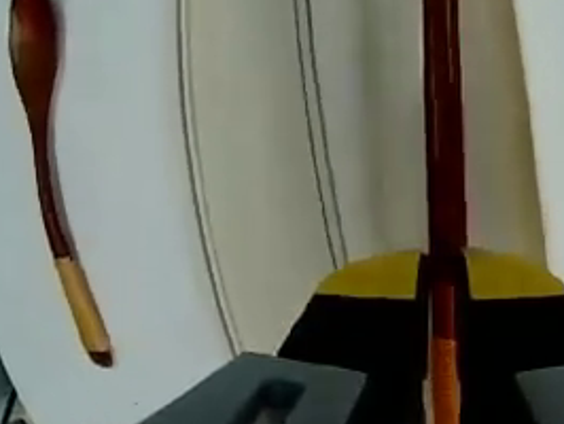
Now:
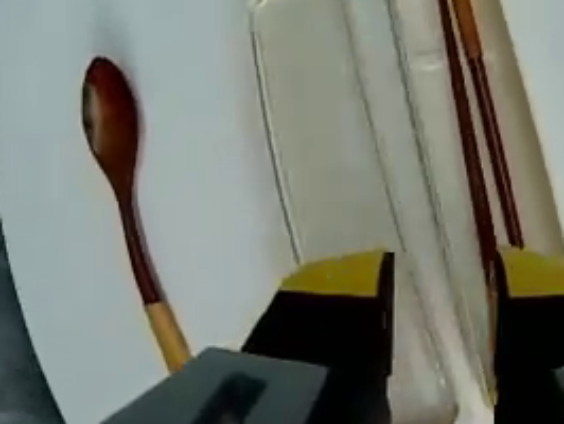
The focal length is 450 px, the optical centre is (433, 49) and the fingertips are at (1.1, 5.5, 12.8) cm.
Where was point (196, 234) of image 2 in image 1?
[104, 183]
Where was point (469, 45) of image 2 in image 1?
out of view
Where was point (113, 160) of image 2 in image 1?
[31, 90]
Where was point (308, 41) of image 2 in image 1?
out of view
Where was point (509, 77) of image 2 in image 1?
[498, 16]
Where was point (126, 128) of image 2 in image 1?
[46, 54]
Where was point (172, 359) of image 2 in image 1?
[84, 323]
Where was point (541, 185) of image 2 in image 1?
[523, 153]
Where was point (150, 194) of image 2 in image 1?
[65, 132]
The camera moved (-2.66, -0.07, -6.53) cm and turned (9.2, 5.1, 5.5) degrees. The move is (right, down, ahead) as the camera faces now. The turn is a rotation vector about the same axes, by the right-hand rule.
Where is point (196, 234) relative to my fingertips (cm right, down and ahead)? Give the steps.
In image 1: (104, 183)
Lens distortion: too large to triangulate
Estimated depth: about 18.5 cm
Right of the camera: about -11.7 cm
Down from the camera: about 9.1 cm
From the fingertips = (right, down, depth) - fingertips = (-11.7, 9.1, 18.5) - (1.1, 5.5, 12.8) = (-12.8, 3.6, 5.7) cm
Is that point where the fingertips would close? no
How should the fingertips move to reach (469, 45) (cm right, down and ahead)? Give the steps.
In image 1: out of view, so can't triangulate
Estimated depth: about 21.9 cm
Right of the camera = (x - centre x) * depth / focal length = (469 - 433) * 21.9 / 450 = 1.8 cm
Down from the camera = (y - centre y) * depth / focal length = (45 - 49) * 21.9 / 450 = -0.2 cm
From the fingertips = (right, down, depth) - fingertips = (1.8, -0.2, 21.9) - (1.1, 5.5, 12.8) = (0.7, -5.7, 9.1) cm
Is that point where the fingertips would close? no
